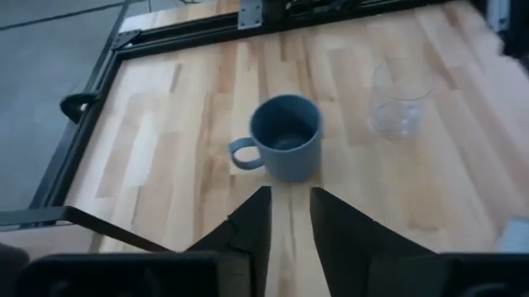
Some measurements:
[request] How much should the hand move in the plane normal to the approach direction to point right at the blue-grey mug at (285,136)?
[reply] right 2 centimeters and down 6 centimeters
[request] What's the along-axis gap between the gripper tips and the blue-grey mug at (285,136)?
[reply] about 28 centimeters
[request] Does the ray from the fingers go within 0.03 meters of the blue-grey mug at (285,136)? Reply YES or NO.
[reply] NO
